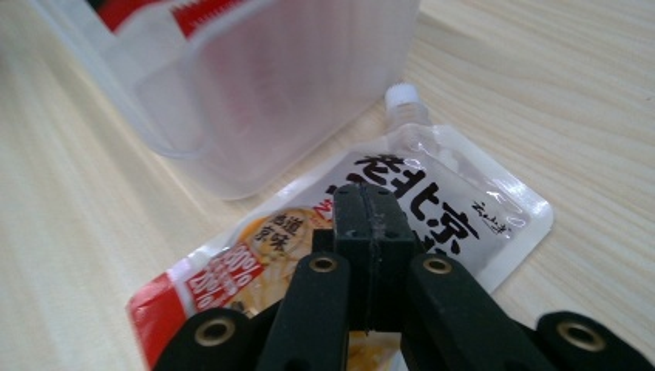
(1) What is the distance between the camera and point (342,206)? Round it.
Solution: 9 cm
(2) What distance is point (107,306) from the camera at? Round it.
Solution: 15 cm
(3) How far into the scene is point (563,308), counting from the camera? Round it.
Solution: 13 cm
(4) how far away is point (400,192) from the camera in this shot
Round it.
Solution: 14 cm
